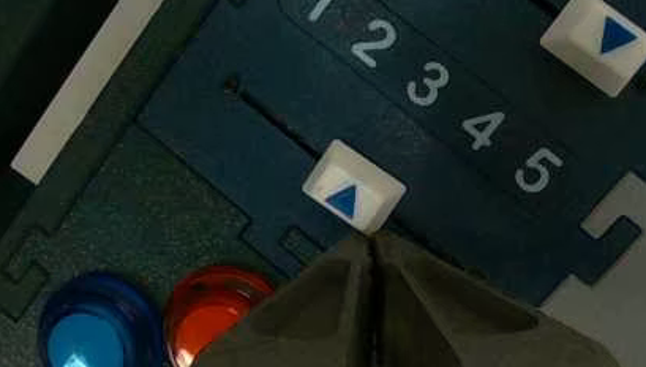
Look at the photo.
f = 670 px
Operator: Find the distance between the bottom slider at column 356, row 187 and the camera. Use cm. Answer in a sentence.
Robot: It's 14.4 cm away.
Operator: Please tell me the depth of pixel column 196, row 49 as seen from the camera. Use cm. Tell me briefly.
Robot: About 15.3 cm.
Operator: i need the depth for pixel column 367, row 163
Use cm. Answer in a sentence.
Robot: It's roughly 14.7 cm from the lens.
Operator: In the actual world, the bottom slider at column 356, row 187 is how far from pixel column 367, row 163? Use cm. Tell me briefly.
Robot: roughly 0.6 cm
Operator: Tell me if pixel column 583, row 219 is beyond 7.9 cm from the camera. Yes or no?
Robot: yes
